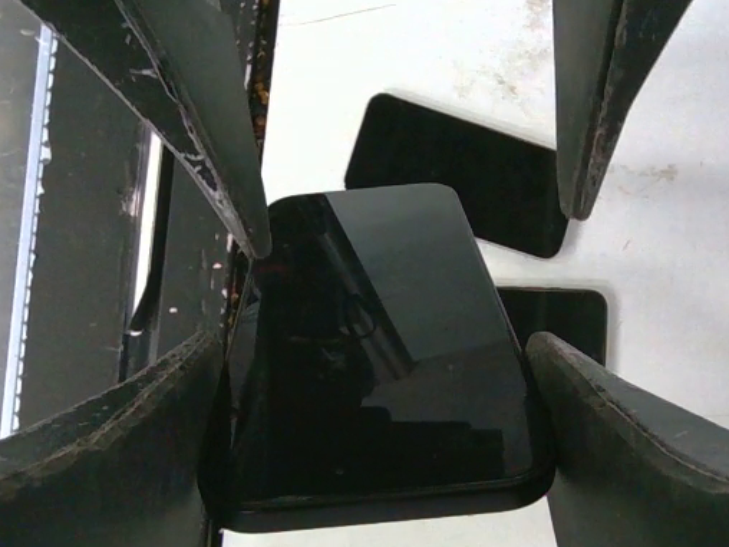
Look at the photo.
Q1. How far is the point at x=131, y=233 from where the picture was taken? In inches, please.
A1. 15.3 in.

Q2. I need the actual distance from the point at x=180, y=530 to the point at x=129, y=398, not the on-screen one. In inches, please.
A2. 1.1 in.

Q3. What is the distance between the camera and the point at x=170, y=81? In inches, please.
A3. 5.2 in.

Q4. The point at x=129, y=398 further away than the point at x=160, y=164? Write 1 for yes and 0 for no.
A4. 0

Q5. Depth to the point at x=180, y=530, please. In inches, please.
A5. 4.4 in.

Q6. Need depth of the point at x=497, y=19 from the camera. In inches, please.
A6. 15.7 in.

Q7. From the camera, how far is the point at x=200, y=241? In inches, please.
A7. 15.4 in.

